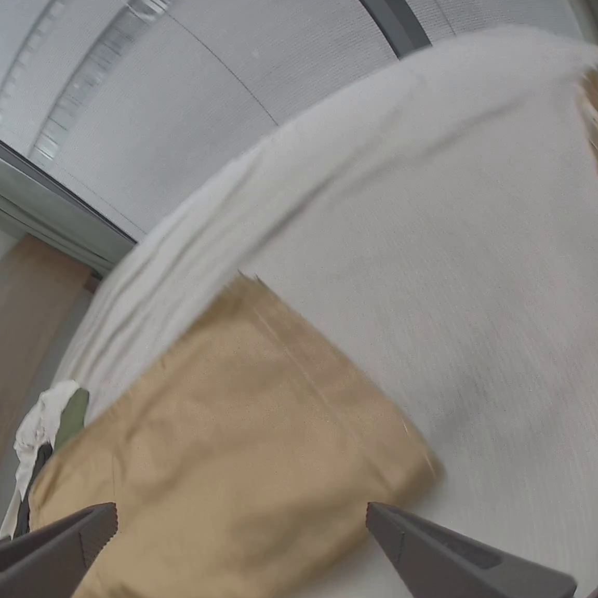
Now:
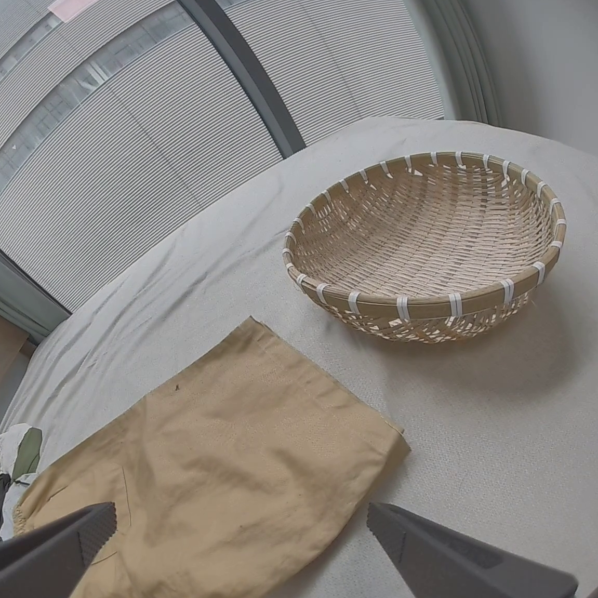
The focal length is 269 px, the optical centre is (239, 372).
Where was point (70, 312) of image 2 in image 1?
[136, 242]
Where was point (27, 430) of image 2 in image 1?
[73, 392]
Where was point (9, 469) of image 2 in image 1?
[51, 438]
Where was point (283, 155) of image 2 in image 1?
[400, 58]
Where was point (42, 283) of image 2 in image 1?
[105, 214]
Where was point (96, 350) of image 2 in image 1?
[156, 294]
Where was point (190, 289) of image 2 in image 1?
[300, 207]
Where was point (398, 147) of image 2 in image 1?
out of view
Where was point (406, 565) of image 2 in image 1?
on the gripper
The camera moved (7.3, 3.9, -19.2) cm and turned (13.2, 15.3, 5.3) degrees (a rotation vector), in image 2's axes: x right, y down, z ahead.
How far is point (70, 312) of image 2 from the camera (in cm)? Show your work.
Match in image 1: (136, 242)
Lens distortion: too large to triangulate
Depth ≈ 133.2 cm
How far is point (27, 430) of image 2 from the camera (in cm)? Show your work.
Match in image 1: (73, 392)
Lens distortion: too large to triangulate
Depth ≈ 57.9 cm
